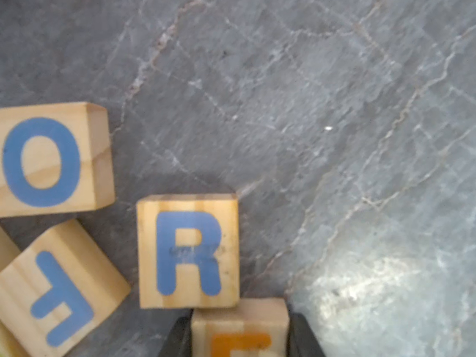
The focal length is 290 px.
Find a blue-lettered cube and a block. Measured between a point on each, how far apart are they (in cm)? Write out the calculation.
Blue-lettered cube: at (185, 225), depth ≈ 8.2 cm
Block: at (58, 290), depth ≈ 8.3 cm
Gap in the image plane ≈ 4.2 cm
Depth gap = 8.3 - 8.2 = 0.1 cm
Total distance = √(gap in the image plane² + depth gap²) = √(4.2² + 0.1²) = 4.2 cm
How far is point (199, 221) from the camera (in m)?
0.082
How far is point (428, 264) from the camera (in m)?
0.095
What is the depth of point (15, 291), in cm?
8.4
